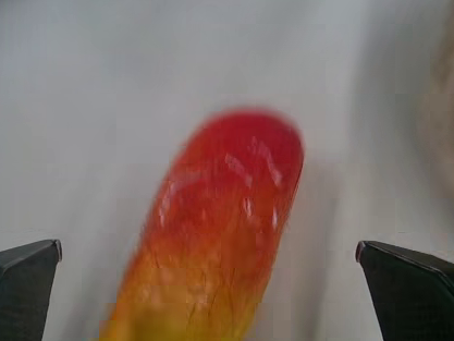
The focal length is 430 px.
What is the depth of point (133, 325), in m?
0.127
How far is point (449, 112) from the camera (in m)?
0.157
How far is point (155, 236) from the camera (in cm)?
14.2
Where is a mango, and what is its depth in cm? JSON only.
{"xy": [203, 259], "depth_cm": 13.2}
